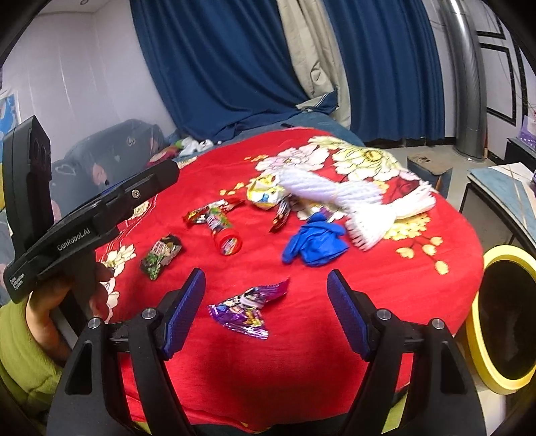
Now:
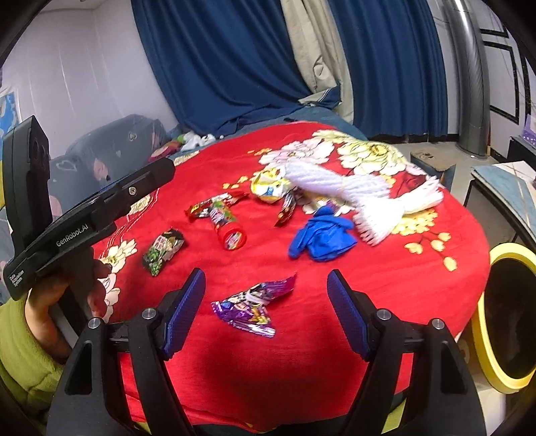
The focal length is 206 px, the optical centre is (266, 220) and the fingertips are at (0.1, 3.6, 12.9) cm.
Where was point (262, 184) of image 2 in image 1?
[258, 191]
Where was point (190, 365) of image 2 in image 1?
[188, 366]
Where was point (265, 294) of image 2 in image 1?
[259, 297]
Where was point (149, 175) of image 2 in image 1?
[153, 177]
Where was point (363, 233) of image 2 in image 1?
[355, 239]
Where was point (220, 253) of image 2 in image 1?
[217, 258]
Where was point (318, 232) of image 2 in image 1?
[310, 238]
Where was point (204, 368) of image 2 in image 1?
[201, 369]
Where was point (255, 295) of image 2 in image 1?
[249, 299]
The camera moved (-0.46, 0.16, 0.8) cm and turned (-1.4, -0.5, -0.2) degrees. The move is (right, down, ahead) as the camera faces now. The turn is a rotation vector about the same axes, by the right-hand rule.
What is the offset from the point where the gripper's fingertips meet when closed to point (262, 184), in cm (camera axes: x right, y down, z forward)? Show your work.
Match in image 1: (258, 191)
Lens distortion: small
With the camera's turn undone = (258, 191) rotated by (1.4, 0.5, 0.2) degrees = (260, 186)
Parallax in x = 260 − 262 = -2 px, too small to triangulate
Depth ≈ 33.1 cm
Right of the camera = (x − centre x) × depth / focal length = (262 − 266) × 33.1 / 206 = -0.6 cm
Down from the camera = (y − centre y) × depth / focal length = (184 − 220) × 33.1 / 206 = -5.8 cm
From the fingertips = (right, down, depth) − fingertips = (-0.6, -5.8, 33.1) − (0.1, 3.6, 12.9) = (-0.7, -9.4, 20.2) cm
Would closing now pinch that exact spot? no
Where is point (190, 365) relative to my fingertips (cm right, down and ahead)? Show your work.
Match in image 1: (188, 366)
Lens distortion: too large to triangulate
Depth ≈ 14.4 cm
Right of the camera ≈ -6.9 cm
Down from the camera ≈ 13.3 cm
From the fingertips = (right, down, depth) − fingertips = (-6.9, 13.3, 14.4) − (0.1, 3.6, 12.9) = (-7.0, 9.7, 1.5) cm
Would closing now pinch that exact spot? no
